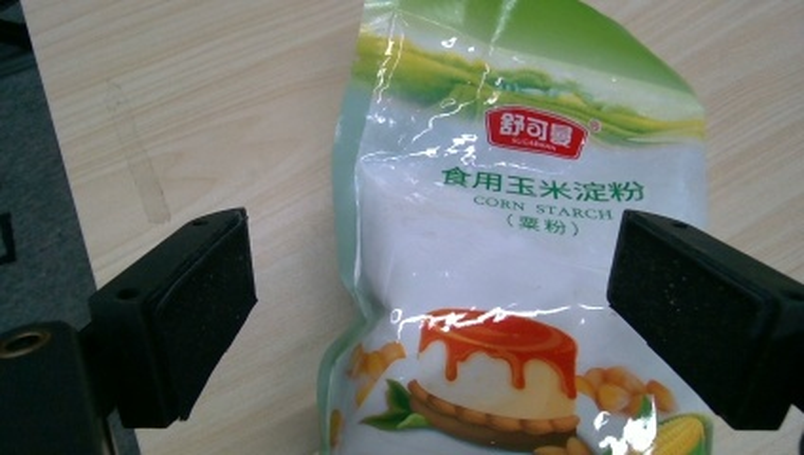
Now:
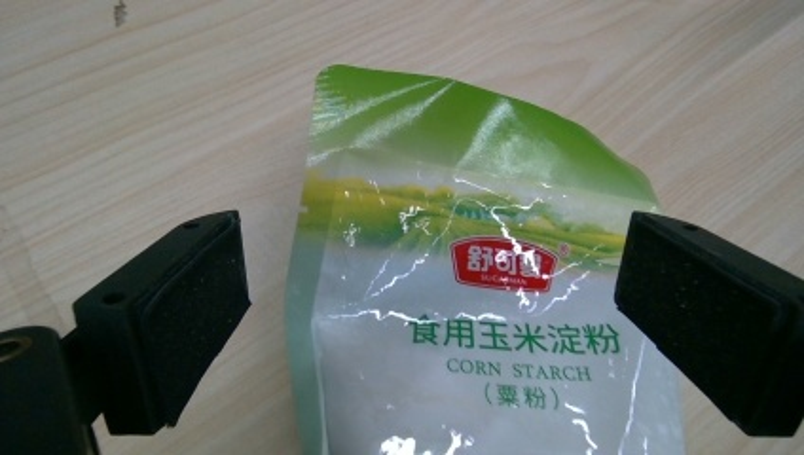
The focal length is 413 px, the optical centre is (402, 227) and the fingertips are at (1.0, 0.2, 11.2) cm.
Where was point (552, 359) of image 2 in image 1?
[576, 204]
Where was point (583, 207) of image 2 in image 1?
[615, 90]
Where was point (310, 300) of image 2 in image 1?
[356, 142]
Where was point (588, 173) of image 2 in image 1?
[621, 60]
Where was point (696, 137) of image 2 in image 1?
[748, 52]
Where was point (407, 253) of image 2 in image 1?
[444, 114]
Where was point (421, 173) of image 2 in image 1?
[461, 44]
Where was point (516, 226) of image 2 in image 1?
[548, 100]
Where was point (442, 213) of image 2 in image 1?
[479, 83]
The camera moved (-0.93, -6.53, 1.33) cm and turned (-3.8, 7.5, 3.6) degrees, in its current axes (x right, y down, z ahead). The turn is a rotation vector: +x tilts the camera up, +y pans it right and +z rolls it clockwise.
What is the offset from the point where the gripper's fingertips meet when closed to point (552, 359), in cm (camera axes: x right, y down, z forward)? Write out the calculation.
Match in image 1: (576, 204)
Lens distortion: small
Corrected for the turn = (576, 204) rotated by (3.8, -7.5, -3.6) degrees = (514, 169)
Disparity in y = 169 - 359 = -190 px
Pixels from centre = 169 - 227 = -58 px
Depth = (focal length × move down - pixels from centre × move ahead) / disparity = (413 × (-6.53) - (-58) × 1.33) / (-190) = (-2696.89 - (-77.14)) / (-190) = -2619.75 / (-190) = 13.8 cm
Right of the camera = (x - centre x) × depth / focal length = (552 - 402) × 13.8 / 413 = 5.0 cm
Down from the camera = (y - centre y) × depth / focal length = (359 - 227) × 13.8 / 413 = 4.4 cm
Offset = (right, down, depth) - fingertips = (5.0, 4.4, 13.8) - (1.0, 0.2, 11.2) = (4.0, 4.2, 2.6) cm
Would the fingertips close on that exact spot? no
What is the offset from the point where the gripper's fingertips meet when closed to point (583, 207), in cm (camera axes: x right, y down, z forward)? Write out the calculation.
Match in image 1: (615, 90)
Lens distortion: small
Corrected for the turn = (615, 90) rotated by (3.8, -7.5, -3.6) degrees = (545, 56)
Disparity in y = 56 - 207 = -151 px
Pixels from centre = 56 - 227 = -171 px
Depth = (focal length × move down - pixels from centre × move ahead) / disparity = (413 × (-6.53) - (-171) × 1.33) / (-151) = (-2696.89 - (-227.43)) / (-151) = -2469.46 / (-151) = 16.4 cm
Right of the camera = (x - centre x) × depth / focal length = (583 - 402) × 16.4 / 413 = 7.2 cm
Down from the camera = (y - centre y) × depth / focal length = (207 - 227) × 16.4 / 413 = -0.8 cm
Offset = (right, down, depth) - fingertips = (7.2, -0.8, 16.4) - (1.0, 0.2, 11.2) = (6.2, -1.0, 5.2) cm
Would the fingertips close on that exact spot? no
